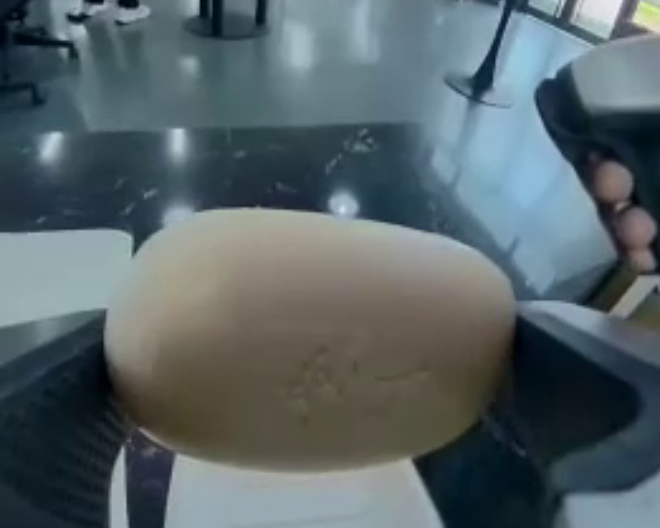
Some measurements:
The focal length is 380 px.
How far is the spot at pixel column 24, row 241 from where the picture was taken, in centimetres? The camera is 23.8 cm from the spot at pixel column 24, row 241.
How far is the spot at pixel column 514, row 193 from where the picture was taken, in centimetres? The camera is 149.8 cm from the spot at pixel column 514, row 193.
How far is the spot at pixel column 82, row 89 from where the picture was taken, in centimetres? The camera is 134.5 cm from the spot at pixel column 82, row 89.
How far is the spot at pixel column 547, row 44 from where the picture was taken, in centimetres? The camera is 313.7 cm from the spot at pixel column 547, row 44.
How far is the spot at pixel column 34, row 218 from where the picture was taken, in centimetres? The camera is 25.3 cm from the spot at pixel column 34, row 218.
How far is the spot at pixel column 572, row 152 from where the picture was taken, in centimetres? The camera is 14.1 cm from the spot at pixel column 572, row 152.
